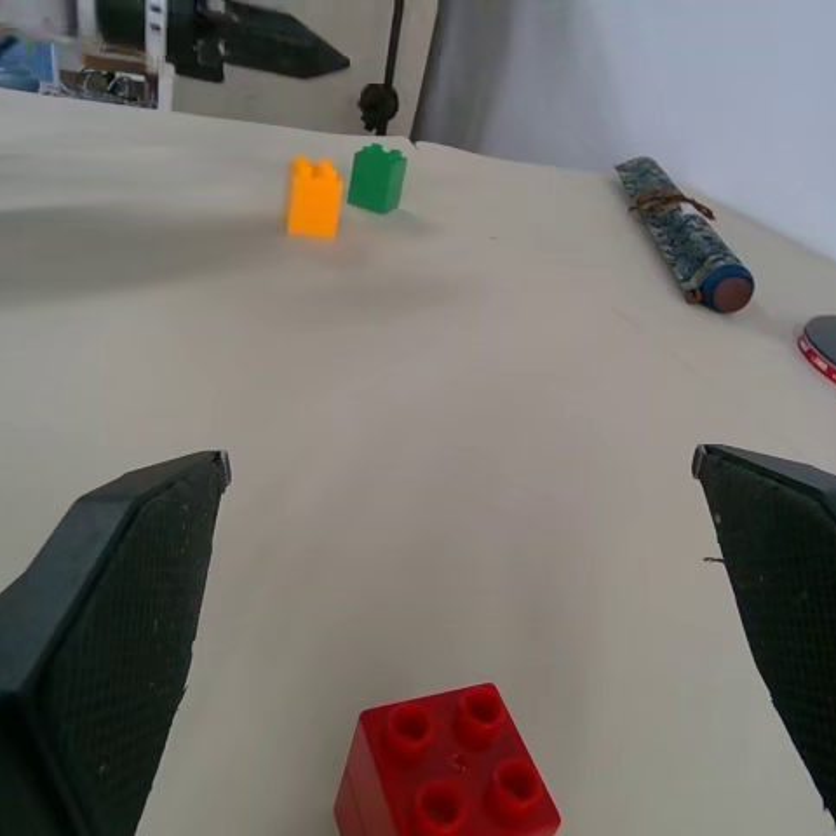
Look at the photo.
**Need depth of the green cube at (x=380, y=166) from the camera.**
It's about 49.3 cm away.

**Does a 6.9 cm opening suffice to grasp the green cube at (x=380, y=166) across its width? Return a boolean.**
true

